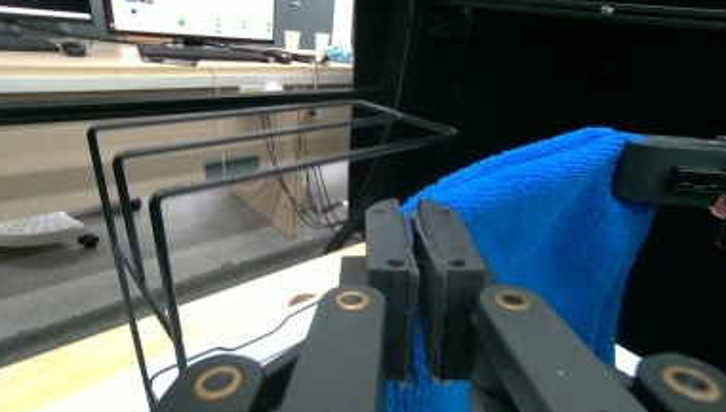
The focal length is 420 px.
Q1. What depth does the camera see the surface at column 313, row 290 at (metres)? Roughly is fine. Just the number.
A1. 0.6

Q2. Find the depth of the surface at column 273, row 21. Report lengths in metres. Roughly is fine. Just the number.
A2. 1.8

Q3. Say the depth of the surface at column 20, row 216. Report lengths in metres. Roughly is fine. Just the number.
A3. 1.2

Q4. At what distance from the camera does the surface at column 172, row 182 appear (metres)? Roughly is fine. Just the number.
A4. 1.4

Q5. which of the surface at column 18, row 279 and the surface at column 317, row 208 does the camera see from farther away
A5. surface at column 317, row 208

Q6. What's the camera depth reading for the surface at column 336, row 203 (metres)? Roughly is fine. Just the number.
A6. 2.0

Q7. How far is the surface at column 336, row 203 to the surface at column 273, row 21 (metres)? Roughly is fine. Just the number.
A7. 0.8

